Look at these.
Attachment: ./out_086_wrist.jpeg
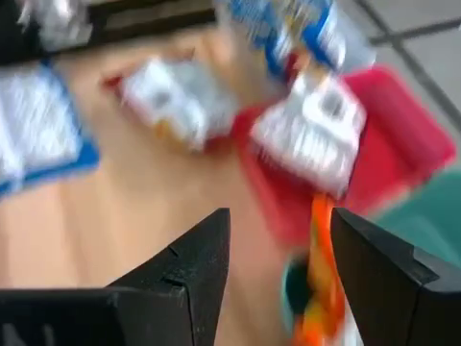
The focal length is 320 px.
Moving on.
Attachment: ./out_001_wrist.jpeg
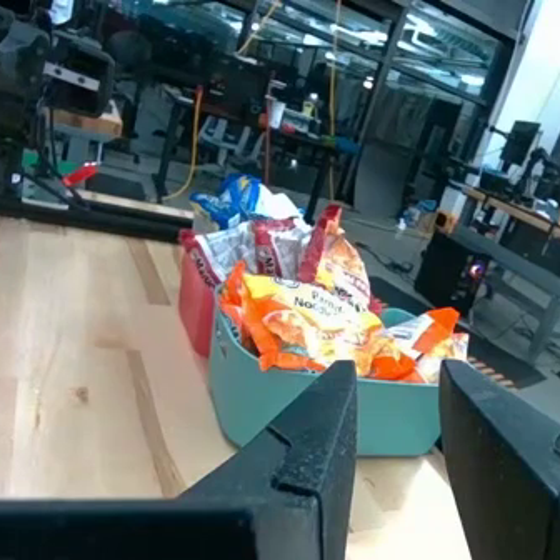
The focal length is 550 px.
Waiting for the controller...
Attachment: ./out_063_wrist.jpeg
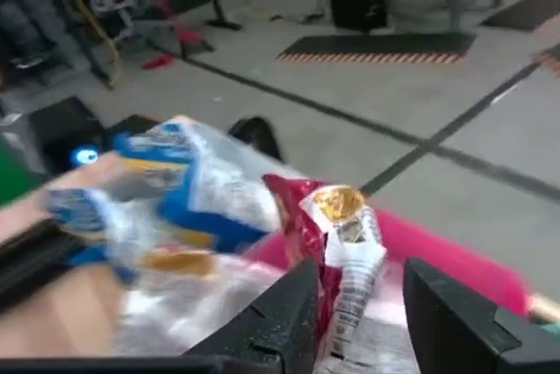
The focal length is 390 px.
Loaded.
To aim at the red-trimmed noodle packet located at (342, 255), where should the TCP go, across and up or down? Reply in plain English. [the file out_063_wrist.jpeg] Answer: 0.8 cm to the left and 0.2 cm up to line up with the red-trimmed noodle packet located at (342, 255).
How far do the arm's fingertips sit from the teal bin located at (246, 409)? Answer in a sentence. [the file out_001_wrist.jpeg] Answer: I estimate 27.4 cm.
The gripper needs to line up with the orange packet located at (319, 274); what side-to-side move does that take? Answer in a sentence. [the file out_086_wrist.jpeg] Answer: It's 3.0 cm to the right.
